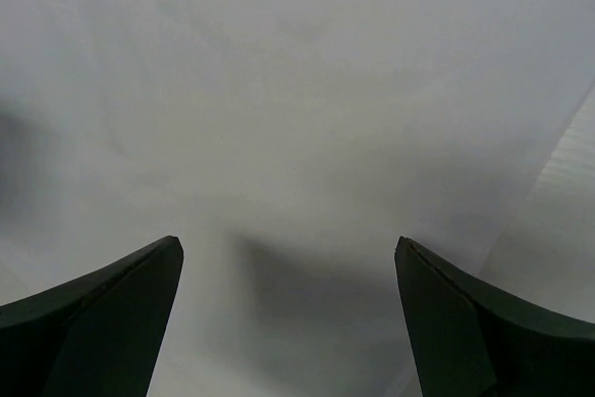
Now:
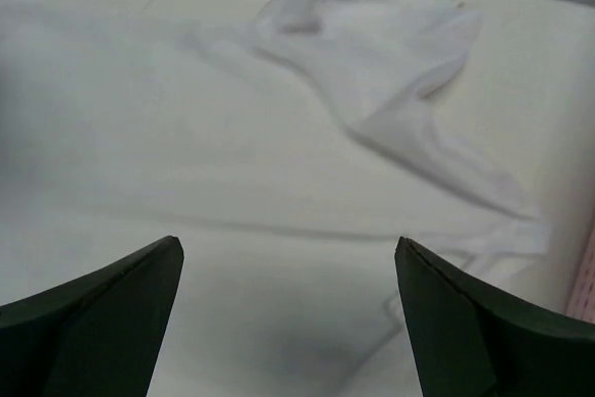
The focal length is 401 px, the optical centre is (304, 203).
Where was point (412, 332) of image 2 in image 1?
on the gripper
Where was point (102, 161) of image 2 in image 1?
[142, 20]
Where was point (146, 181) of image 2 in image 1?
[199, 48]
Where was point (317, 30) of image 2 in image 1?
out of view
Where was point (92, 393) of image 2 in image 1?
on the gripper
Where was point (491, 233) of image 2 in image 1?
out of view
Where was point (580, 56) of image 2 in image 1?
out of view
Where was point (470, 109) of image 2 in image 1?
out of view
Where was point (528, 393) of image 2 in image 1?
on the gripper
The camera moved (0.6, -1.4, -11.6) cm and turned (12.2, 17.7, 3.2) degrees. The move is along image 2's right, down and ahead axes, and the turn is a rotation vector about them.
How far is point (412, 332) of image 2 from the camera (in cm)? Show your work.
In image 1: it moves with the camera, so can't triangulate
Estimated depth ≈ 12.9 cm
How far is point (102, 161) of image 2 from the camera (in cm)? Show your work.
In image 1: (142, 20)
Lens distortion: small
With the camera's turn undone = (142, 20) rotated by (-12.2, -17.7, -3.2) degrees = (-18, 105)
Shift in x = -18 − 102 = -120 px
Pixels from centre = -18 − 304 = -322 px
Depth = (focal length × move right − pixels from centre × move ahead) / shift = (401 × 0.6 − (-322) × (-11.6)) / (-120) = (240.6 − 3735.2) / (-120) = -3494.6 / (-120) = 29.1 cm
